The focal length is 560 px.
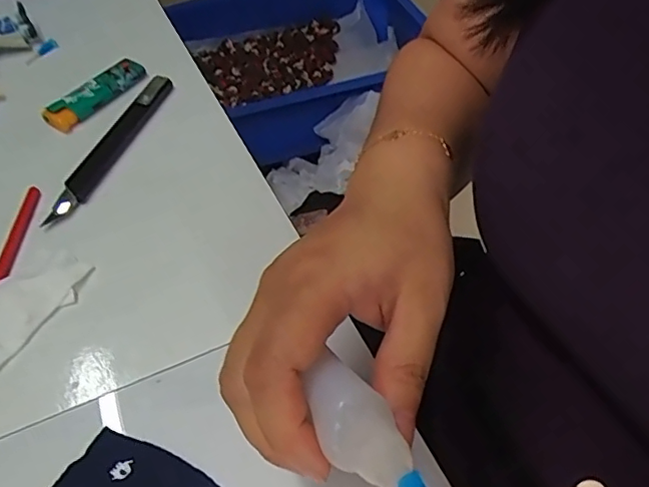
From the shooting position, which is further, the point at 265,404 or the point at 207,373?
the point at 207,373

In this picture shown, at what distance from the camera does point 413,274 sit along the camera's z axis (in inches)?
7.68

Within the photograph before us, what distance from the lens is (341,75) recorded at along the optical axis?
1131 millimetres

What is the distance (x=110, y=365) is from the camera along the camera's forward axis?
0.28 m

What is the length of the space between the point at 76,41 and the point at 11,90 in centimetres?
14.3

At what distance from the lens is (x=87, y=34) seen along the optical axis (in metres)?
0.53

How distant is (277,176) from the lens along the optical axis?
0.91 meters

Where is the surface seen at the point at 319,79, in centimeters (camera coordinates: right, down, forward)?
(-0.9, -31.7, 108.3)

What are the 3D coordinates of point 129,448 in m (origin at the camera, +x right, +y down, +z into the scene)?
(-0.088, 0.093, 0.254)

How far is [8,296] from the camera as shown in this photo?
0.950 feet

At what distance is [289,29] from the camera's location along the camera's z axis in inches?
45.27

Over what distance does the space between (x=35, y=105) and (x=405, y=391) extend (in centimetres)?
40.1

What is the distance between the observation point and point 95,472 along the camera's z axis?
0.25 meters

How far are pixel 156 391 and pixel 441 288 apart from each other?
6.06 inches

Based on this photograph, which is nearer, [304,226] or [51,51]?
[51,51]

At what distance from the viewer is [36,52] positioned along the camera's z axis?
434 mm

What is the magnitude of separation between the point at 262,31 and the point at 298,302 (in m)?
1.07

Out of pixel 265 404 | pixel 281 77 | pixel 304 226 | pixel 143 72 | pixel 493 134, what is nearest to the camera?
pixel 265 404

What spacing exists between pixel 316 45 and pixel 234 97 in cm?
21.5

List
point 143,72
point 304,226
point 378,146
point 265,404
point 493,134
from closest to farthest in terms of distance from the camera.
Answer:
1. point 265,404
2. point 493,134
3. point 378,146
4. point 143,72
5. point 304,226

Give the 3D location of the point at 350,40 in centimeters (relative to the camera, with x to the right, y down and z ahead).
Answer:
(5.3, -42.3, 116.8)

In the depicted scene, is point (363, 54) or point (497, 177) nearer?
point (497, 177)

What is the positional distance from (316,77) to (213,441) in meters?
0.93
